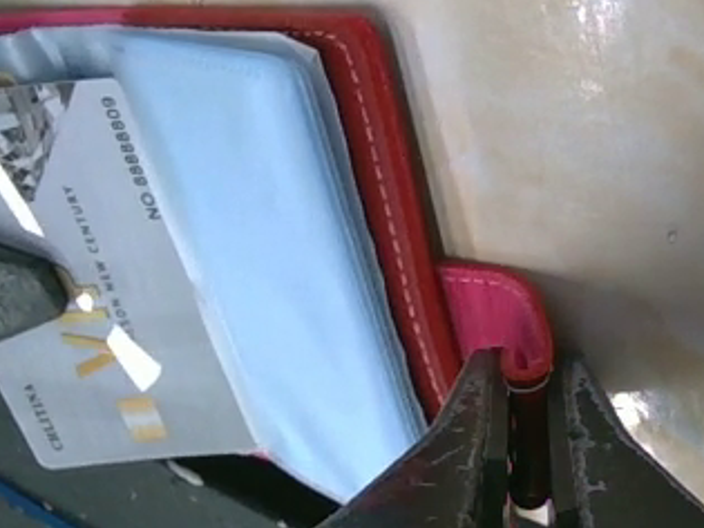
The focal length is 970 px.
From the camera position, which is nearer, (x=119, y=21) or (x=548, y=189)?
(x=548, y=189)

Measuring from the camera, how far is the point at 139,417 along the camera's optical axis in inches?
8.85

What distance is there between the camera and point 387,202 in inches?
5.68

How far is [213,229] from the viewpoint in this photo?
0.17 meters

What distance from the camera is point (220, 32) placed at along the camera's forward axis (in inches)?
5.95

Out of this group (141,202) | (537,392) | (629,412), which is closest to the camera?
(537,392)

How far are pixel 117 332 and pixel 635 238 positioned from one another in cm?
12.3

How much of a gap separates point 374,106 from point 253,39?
20 millimetres

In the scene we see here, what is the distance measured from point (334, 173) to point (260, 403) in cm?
6.5

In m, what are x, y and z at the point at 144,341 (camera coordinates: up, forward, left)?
(-0.016, 0.211, 0.041)

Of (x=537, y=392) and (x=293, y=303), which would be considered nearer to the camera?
(x=537, y=392)

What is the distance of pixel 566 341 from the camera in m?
0.14

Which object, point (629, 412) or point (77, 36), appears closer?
point (629, 412)

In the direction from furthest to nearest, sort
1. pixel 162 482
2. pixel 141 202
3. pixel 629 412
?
pixel 162 482, pixel 141 202, pixel 629 412

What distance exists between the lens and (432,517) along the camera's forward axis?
8.4 cm

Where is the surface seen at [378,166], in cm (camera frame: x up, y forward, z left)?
(1.4, 14.2, -0.4)

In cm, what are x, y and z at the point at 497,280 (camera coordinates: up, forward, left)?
(-0.3, 14.2, -2.2)

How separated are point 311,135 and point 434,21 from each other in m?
0.02

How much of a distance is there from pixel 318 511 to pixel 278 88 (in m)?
0.13

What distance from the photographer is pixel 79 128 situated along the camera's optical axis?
0.18m

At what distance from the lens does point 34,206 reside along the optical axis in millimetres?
201

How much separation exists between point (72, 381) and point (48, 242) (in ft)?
0.11

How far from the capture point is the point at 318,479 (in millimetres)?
189
